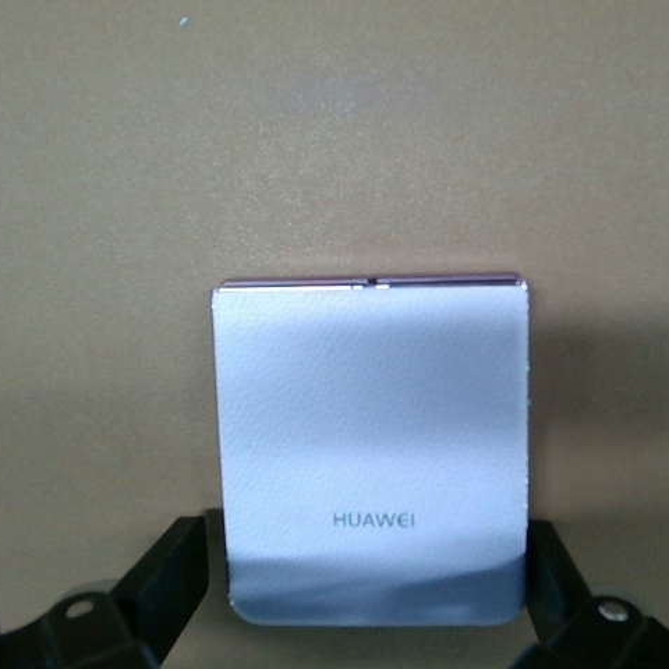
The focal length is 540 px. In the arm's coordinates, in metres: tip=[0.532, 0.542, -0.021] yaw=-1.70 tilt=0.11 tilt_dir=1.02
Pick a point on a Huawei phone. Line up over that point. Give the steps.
Huawei phone: pixel (371, 449)
Where the gripper would land: (370, 533)
Error right in the image ≈ 0.006 m
Error up in the image ≈ 0.036 m
Image right, in the arm's axes = (cos(yaw), sin(yaw)) = (cos(-1.70), sin(-1.70)) = (-0.129, -0.992)
Image up, in the arm's axes = (-sin(yaw), cos(yaw)) = (0.992, -0.129)
Move = error right × image right + error up × image up = 0.006 × (-0.129, -0.992) + 0.036 × (0.992, -0.129) = (0.035, -0.011) m
Target = tip + move = (0.532, 0.542) + (0.035, -0.011) = (0.567, 0.531) m
Length of the move = √(0.035² + (-0.011)²) = 0.037 m
Already lined up (within 0.02 m)? 0.037 ≥ 0.02, so no
